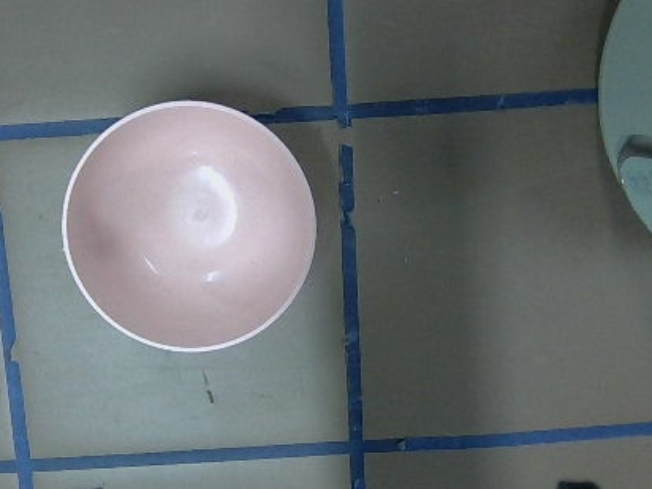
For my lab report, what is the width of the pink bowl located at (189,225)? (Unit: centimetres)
That'd be about 15.0 centimetres.
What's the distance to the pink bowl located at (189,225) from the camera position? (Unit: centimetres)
About 48.9 centimetres from the camera.
